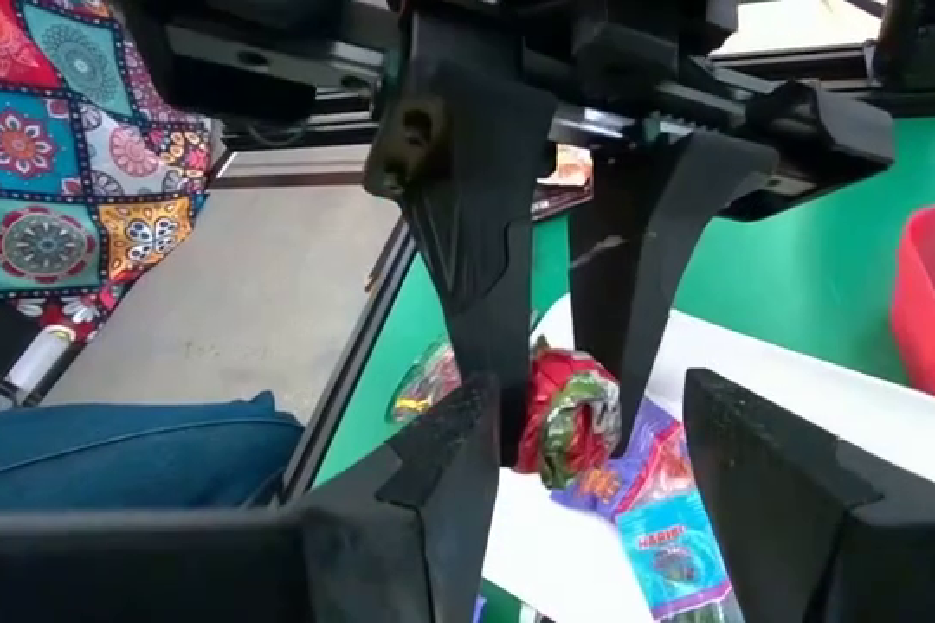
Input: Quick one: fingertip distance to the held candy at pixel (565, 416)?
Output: 0.9 cm.
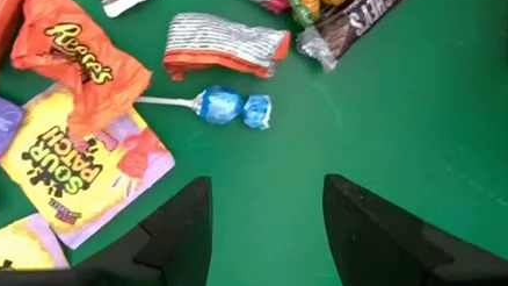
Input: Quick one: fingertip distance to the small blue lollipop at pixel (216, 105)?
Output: 10.5 cm.
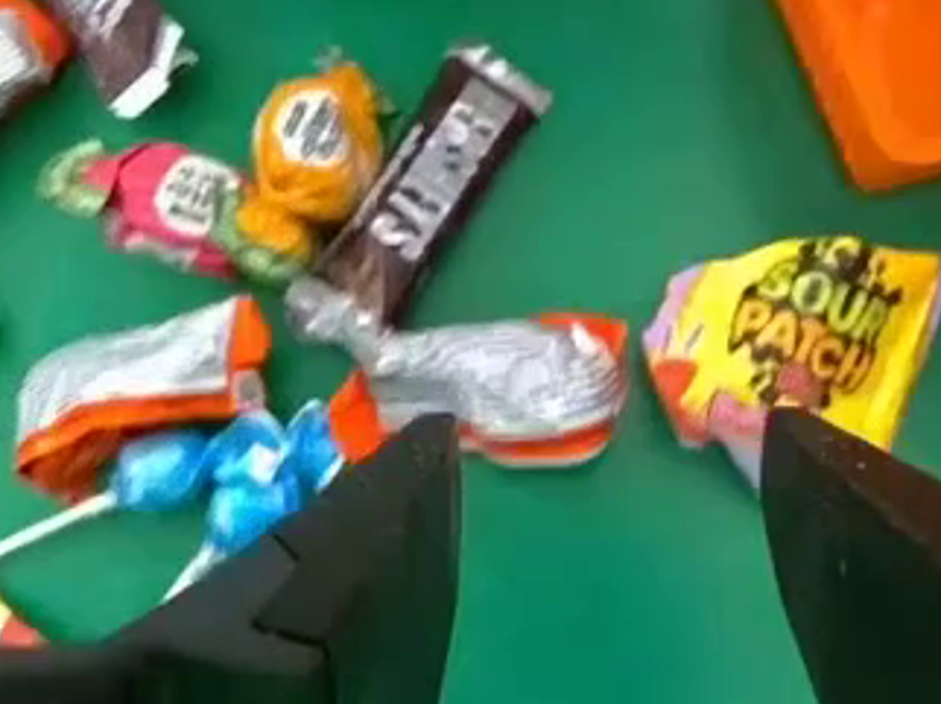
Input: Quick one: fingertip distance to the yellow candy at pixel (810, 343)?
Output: 11.1 cm.
